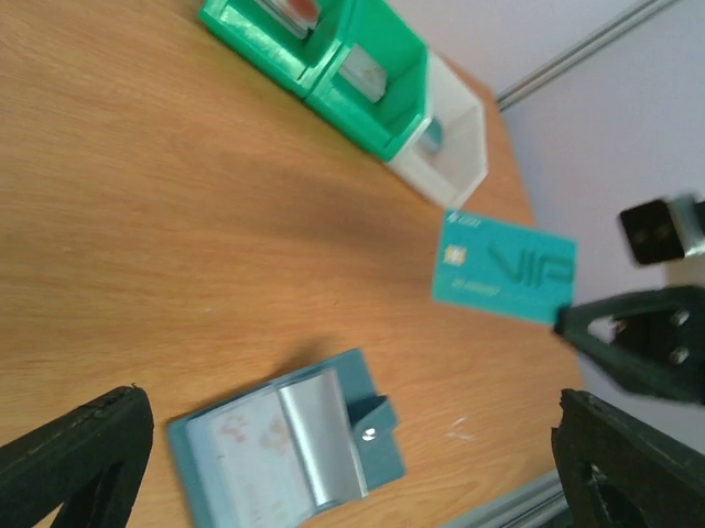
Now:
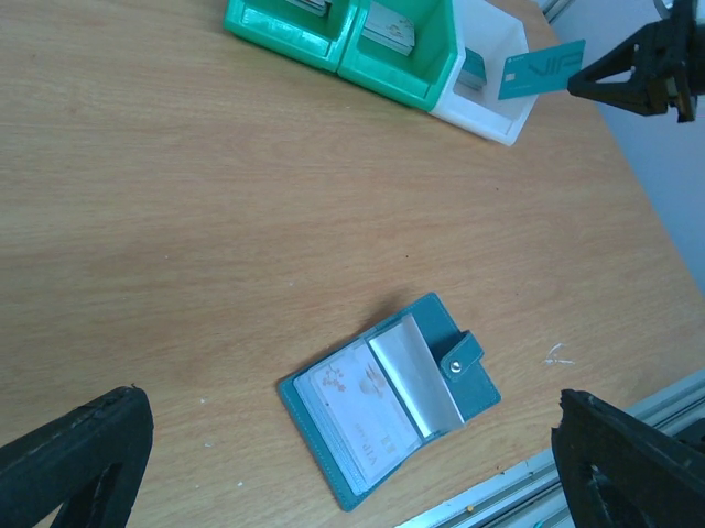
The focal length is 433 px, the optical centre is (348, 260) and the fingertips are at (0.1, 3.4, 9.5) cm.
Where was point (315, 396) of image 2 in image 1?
[208, 445]
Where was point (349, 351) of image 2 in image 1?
[257, 397]
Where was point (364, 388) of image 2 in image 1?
[265, 443]
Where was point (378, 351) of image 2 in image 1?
[288, 402]
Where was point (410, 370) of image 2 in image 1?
[319, 428]
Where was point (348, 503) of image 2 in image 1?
out of view
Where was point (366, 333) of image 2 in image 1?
[279, 380]
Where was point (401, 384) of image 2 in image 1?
[306, 443]
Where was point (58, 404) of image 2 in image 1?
out of view
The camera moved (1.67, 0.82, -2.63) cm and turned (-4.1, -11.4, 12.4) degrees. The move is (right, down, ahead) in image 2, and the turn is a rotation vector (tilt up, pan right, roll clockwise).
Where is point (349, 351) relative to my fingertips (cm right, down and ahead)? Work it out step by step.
Same point in image 1: (257, 397)
Lens distortion: small
With the camera's turn undone = (257, 397) rotated by (4.1, 11.4, -12.4) degrees = (372, 369)
Disparity in x = 372 − 349 = 23 px
Pixels from centre = 372 − 348 = 24 px
Depth = (focal length × move right − pixels from centre × move ahead) / disparity = (433 × 1.67 − 24 × (-2.63)) / 23 = (723.11 − (-63.12)) / 23 = 786.23 / 23 = 34.2 cm
Right of the camera = (x − centre x) × depth / focal length = (349 − 348) × 34.2 / 433 = 0.1 cm
Down from the camera = (y − centre y) × depth / focal length = (351 − 260) × 34.2 / 433 = 7.2 cm
From the fingertips = (right, down, depth) − fingertips = (0.1, 7.2, 34.2) − (0.1, 3.4, 9.5) = (0.0, 3.8, 24.7) cm
Would the fingertips close on that exact spot? no
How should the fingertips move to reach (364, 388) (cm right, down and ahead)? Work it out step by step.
Same point in image 1: (265, 443)
Lens distortion: small
With the camera's turn undone = (265, 443) rotated by (4.1, 11.4, -12.4) degrees = (389, 410)
Disparity in x = 389 − 364 = 25 px
Pixels from centre = 389 − 348 = 41 px
Depth = (focal length × move right − pixels from centre × move ahead) / disparity = (433 × 1.67 − 41 × (-2.63)) / 25 = (723.11 − (-107.83)) / 25 = 830.94 / 25 = 33.2 cm
Right of the camera = (x − centre x) × depth / focal length = (364 − 348) × 33.2 / 433 = 1.2 cm
Down from the camera = (y − centre y) × depth / focal length = (388 − 260) × 33.2 / 433 = 9.8 cm
From the fingertips = (right, down, depth) − fingertips = (1.2, 9.8, 33.2) − (0.1, 3.4, 9.5) = (1.1, 6.4, 23.7) cm
Would the fingertips close on that exact spot? no
